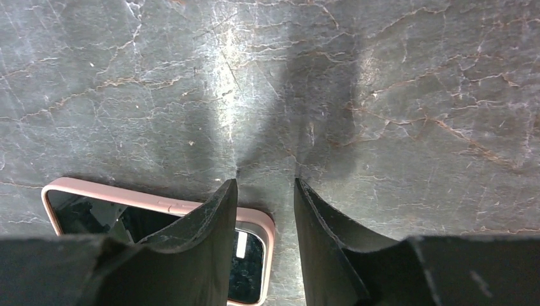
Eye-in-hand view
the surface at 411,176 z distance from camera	13.9cm
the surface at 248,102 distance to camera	13.5cm
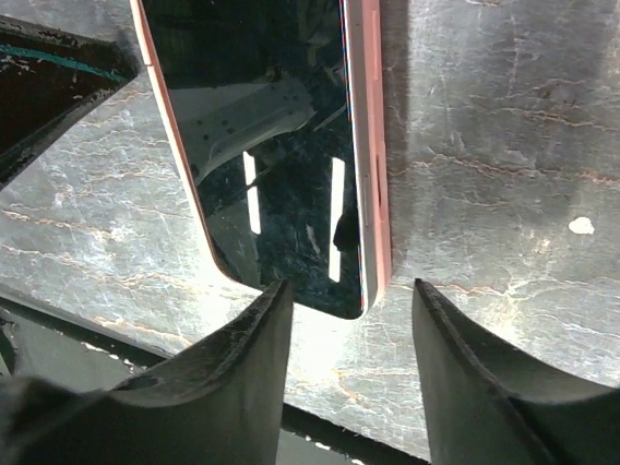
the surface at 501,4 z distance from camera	11.6cm
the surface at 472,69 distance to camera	12.7cm
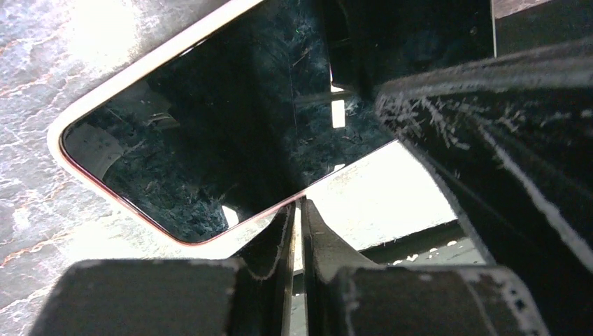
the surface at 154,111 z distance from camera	10.2cm
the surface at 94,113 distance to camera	9.9cm
